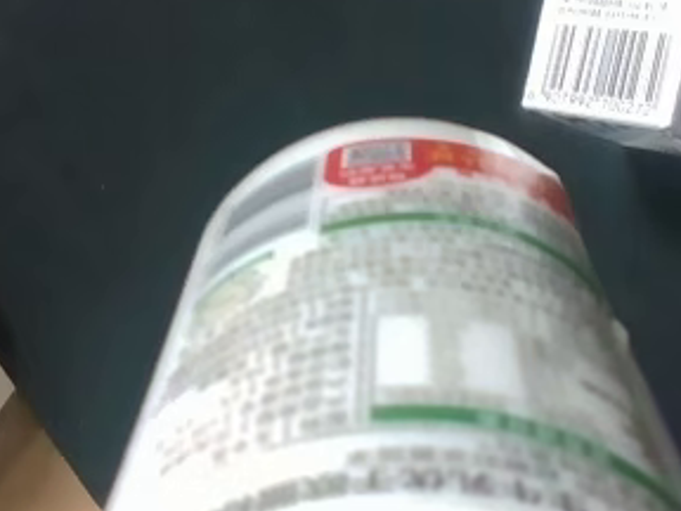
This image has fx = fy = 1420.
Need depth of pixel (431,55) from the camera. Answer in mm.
448
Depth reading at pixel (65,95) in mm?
525
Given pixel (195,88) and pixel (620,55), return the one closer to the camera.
pixel (620,55)
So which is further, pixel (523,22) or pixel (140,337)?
pixel (140,337)
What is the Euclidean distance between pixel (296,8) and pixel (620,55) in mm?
161
